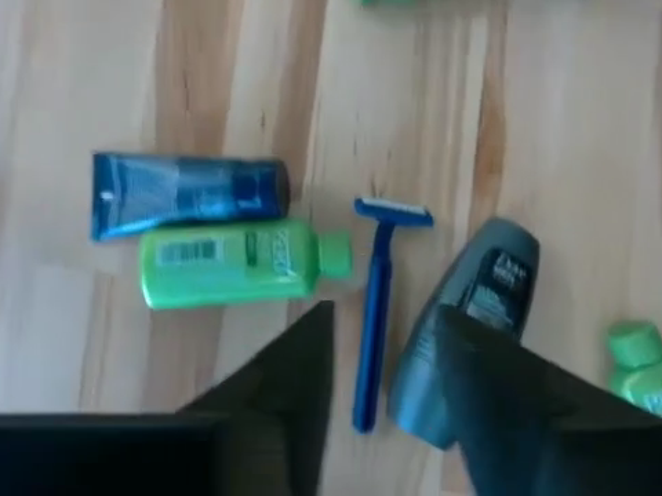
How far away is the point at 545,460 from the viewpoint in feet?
0.188

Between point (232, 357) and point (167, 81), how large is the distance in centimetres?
15.0

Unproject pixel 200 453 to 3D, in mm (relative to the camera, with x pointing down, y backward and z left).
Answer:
(16, -35, 10)

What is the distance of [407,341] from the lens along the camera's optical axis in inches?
9.21

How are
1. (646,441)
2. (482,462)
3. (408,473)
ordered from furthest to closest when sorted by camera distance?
(408,473), (482,462), (646,441)

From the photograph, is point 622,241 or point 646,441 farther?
point 622,241

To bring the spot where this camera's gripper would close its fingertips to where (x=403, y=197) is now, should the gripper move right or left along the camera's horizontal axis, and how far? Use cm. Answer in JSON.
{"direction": "right", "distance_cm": 2.6}

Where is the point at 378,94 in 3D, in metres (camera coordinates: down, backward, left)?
(-0.083, -0.242, -0.026)

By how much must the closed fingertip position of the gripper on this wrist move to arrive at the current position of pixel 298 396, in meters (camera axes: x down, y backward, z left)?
(0.001, 0.046, 0.018)

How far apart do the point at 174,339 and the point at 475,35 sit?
0.757ft

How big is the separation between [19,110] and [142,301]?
0.120 meters

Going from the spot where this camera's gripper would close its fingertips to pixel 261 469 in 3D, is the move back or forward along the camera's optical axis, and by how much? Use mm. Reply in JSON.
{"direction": "back", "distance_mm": 63}

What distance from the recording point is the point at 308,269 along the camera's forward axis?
0.712 ft

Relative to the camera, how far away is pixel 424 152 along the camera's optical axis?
0.240 metres

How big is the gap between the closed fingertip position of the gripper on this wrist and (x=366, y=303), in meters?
0.121

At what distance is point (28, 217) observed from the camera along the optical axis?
236 mm

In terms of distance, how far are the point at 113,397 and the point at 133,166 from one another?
0.389 ft

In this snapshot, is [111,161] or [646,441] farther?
[111,161]

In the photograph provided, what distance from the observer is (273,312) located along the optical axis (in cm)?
23.5

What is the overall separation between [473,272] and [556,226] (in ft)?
0.222

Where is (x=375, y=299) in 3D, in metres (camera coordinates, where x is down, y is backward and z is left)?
(0.026, -0.227, -0.023)

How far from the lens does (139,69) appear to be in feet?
0.793

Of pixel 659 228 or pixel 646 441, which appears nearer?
pixel 646 441

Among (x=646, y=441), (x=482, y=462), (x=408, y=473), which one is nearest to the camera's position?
(x=646, y=441)

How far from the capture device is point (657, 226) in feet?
0.783

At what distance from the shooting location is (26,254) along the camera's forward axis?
0.235 meters

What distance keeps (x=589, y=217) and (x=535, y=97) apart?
72 mm
